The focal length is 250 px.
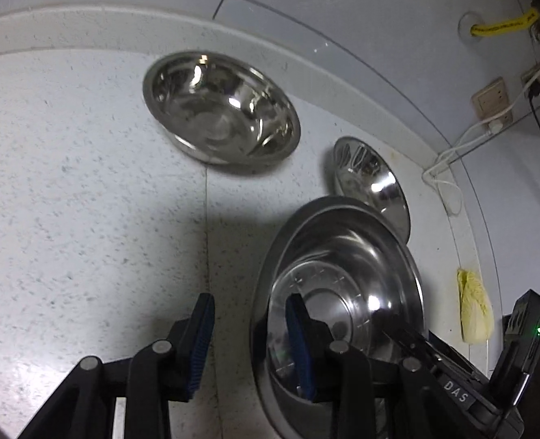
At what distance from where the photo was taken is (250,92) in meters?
0.194

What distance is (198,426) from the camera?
0.104 m

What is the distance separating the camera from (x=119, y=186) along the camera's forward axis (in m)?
0.139

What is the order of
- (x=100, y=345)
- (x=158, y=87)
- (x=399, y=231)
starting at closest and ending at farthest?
(x=100, y=345), (x=158, y=87), (x=399, y=231)

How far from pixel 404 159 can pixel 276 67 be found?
0.301m

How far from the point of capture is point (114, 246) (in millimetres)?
124

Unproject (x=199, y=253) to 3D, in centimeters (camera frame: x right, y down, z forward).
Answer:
(-4.4, 2.1, 15.1)

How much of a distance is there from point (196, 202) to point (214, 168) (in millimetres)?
33

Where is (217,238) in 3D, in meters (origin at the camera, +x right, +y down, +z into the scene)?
(-0.035, 0.012, 0.161)

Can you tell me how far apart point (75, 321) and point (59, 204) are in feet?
0.236

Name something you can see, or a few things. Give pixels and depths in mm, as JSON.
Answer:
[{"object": "big steel plate", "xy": [360, 254], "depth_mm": 188}, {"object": "large bowl", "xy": [222, 107], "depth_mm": 191}, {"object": "small bowl", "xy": [372, 180], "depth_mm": 259}]

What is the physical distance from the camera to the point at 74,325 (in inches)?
3.70

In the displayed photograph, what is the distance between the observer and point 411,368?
0.063 metres

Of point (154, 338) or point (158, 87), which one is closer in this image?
point (154, 338)

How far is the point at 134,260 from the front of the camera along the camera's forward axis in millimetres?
128

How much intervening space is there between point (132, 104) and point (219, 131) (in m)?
0.079

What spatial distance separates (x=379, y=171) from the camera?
259 millimetres

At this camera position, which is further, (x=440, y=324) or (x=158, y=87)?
(x=440, y=324)
